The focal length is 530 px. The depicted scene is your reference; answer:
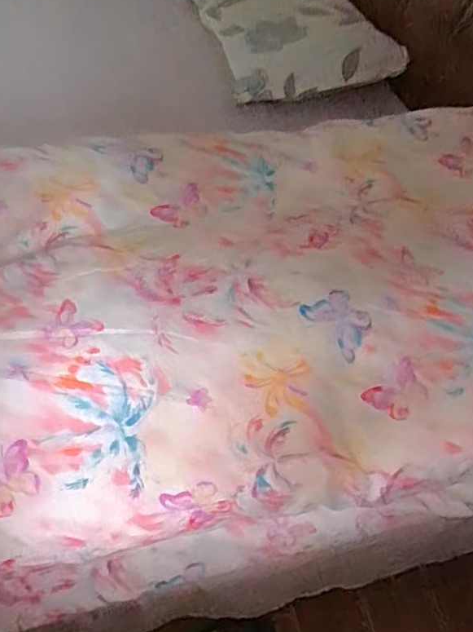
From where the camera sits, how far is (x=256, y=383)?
21.10 inches

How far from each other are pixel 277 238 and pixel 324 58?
73.0cm

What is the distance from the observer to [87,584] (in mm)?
622

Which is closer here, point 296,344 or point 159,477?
point 159,477

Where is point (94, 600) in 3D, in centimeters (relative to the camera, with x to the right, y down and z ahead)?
(-16.6, 33.3, 62.7)

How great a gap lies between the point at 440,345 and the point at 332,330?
0.419ft

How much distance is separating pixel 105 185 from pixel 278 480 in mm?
407

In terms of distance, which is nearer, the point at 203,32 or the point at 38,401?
the point at 38,401

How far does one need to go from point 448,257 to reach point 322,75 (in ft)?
2.229

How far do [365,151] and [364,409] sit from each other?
37.4 cm

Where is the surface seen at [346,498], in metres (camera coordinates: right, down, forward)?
(0.119, 0.197, 0.584)

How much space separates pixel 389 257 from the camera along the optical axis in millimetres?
657

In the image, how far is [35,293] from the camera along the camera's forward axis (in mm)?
574

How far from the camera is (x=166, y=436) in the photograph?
0.511 m

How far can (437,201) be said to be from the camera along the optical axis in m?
0.710

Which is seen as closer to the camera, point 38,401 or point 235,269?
point 38,401

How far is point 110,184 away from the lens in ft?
2.162

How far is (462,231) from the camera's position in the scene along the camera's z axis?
687 millimetres

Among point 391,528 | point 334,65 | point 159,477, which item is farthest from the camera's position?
point 334,65

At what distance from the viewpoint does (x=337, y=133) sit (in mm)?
769

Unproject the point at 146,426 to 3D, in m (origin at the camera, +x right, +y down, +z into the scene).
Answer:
(-0.086, 0.106, 0.511)

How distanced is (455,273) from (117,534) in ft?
1.591

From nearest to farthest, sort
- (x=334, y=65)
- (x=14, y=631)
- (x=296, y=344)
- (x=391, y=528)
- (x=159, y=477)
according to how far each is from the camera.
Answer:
(x=159, y=477) < (x=296, y=344) < (x=14, y=631) < (x=391, y=528) < (x=334, y=65)
